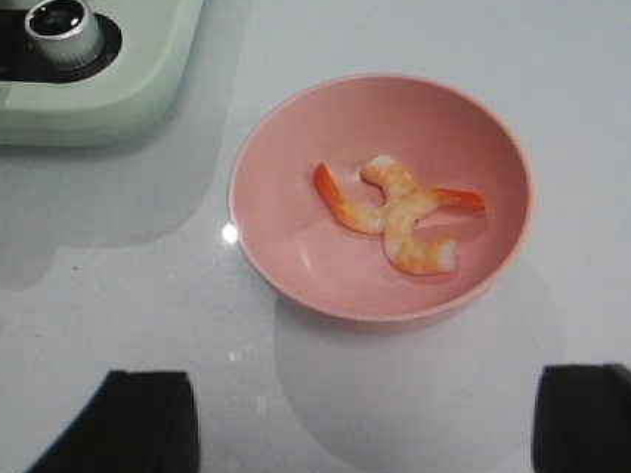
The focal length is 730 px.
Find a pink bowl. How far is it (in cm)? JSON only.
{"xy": [454, 145], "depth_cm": 36.0}
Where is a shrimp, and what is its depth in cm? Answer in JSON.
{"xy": [415, 256], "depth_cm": 34.9}
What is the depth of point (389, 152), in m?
0.375
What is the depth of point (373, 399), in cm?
32.9
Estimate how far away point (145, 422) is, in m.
0.092
